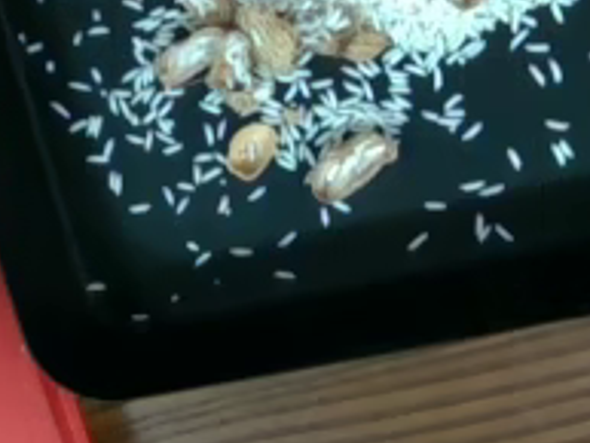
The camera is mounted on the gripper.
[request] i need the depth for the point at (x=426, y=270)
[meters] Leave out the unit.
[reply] 0.318
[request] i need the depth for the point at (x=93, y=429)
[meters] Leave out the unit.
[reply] 0.340
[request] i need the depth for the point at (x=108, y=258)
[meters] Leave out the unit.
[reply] 0.322
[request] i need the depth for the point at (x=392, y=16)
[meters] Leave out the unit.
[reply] 0.296
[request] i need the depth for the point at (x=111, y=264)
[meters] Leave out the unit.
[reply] 0.323
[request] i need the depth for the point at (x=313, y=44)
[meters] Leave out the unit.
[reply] 0.296
